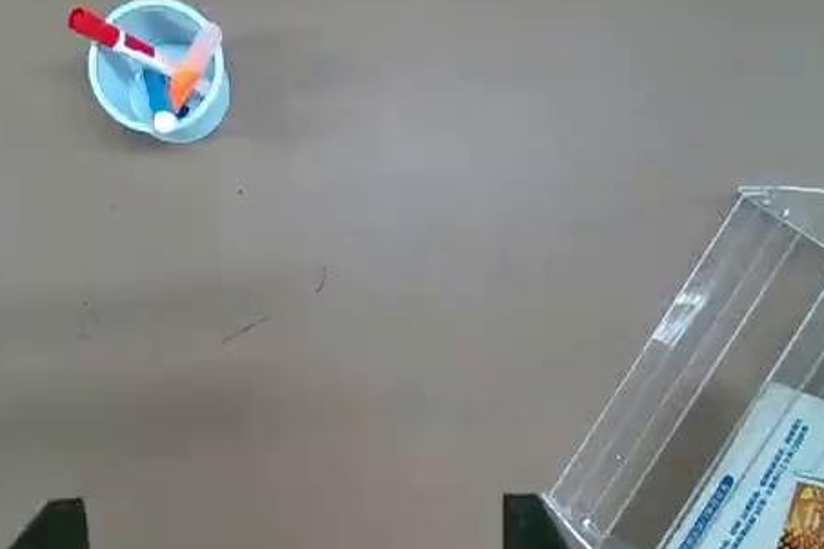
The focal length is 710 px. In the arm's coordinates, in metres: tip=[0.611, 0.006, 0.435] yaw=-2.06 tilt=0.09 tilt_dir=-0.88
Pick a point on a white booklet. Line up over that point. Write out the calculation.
White booklet: at (801, 531)
Where the gripper would land: (315, 301)
Error right in the picture ≈ 0.306 m
Error up in the picture ≈ -0.134 m
Picture right, in the arm's axes = (cos(yaw), sin(yaw)) = (cos(-2.06), sin(-2.06)) = (-0.470, -0.883)
Picture up, in the arm's axes = (-sin(yaw), cos(yaw)) = (0.883, -0.470)
Move = error right × picture right + error up × picture up = 0.306 × (-0.470, -0.883) + (-0.134) × (0.883, -0.470) = (-0.262, -0.207) m
Goal = tip + move = (0.611, 0.006) + (-0.262, -0.207) = (0.349, -0.201) m
Length of the move = √((-0.262)² + (-0.207)²) = 0.334 m
Lined up before the move (within 0.02 m)? 0.334 ≥ 0.02, so no
